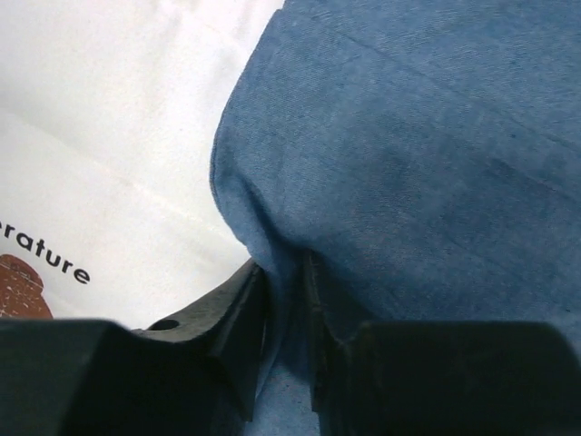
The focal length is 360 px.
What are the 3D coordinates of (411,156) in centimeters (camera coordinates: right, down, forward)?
(4.0, -2.1, 12.6)

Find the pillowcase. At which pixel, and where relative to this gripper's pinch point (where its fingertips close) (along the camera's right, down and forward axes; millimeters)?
[408, 137], offset (44, -46, -25)

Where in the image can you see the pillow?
(109,137)

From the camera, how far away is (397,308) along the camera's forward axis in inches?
5.32

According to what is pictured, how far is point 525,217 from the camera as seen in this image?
0.121 m

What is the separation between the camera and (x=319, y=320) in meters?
0.082

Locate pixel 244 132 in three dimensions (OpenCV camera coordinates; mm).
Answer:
(-21, -33, 140)

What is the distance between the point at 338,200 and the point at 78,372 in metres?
0.107

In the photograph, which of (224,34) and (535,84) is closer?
(535,84)

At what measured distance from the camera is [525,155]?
0.391 feet

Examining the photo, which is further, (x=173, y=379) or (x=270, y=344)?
(x=270, y=344)

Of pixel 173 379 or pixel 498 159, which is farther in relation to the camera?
pixel 498 159

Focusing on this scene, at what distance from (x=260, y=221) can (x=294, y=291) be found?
30mm

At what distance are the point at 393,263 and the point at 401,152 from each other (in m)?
0.041

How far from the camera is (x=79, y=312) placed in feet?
0.573

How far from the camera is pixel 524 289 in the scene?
12.4 cm

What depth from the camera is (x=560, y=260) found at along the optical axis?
12.1cm

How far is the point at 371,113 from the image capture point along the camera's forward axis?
0.126 metres

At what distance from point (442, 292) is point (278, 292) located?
0.198ft
